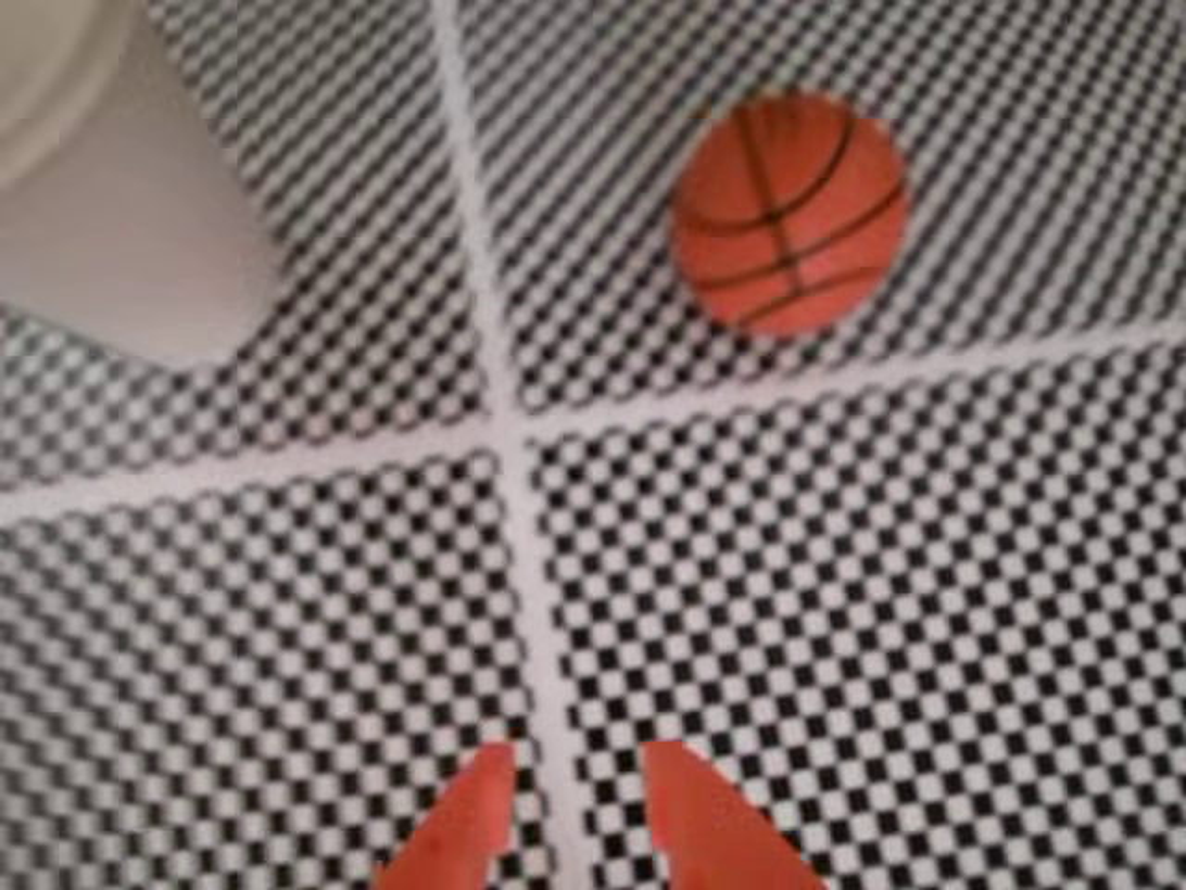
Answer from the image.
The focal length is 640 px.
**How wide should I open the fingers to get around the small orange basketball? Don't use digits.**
Fifty-four millimetres.

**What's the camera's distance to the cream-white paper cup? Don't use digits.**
One hundred twenty-three millimetres.

